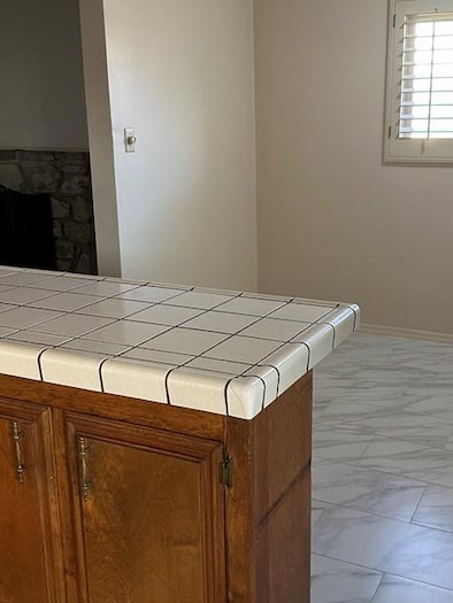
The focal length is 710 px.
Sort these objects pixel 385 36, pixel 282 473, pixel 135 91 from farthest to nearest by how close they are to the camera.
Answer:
pixel 385 36 → pixel 135 91 → pixel 282 473

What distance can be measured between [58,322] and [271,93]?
3.39 meters

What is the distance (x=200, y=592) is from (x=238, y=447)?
371 mm

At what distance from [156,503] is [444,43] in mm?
3532

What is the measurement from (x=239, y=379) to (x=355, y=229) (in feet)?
11.5

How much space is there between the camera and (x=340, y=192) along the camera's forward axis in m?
4.65

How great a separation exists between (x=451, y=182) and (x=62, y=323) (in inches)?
126

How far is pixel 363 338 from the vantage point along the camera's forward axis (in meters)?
4.68

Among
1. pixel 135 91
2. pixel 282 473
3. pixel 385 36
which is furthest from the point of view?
pixel 385 36

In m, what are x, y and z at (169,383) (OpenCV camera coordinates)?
(-0.11, 0.15, 1.38)

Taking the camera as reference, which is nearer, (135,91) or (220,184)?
(135,91)

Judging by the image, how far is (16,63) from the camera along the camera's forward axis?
505cm

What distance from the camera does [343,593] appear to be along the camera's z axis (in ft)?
7.39

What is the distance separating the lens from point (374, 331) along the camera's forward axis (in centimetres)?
476

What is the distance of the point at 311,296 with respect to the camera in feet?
16.2

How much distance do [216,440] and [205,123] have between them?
315 cm

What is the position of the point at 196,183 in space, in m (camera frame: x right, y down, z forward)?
(-0.18, -0.70, 4.22)

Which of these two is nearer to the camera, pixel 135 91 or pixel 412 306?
pixel 135 91

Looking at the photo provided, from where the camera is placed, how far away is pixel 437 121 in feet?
13.9

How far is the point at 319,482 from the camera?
9.48 ft

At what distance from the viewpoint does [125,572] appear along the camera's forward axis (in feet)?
5.33

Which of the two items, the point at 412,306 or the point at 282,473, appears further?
the point at 412,306

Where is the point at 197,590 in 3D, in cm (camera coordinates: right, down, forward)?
(-6, 61, 153)
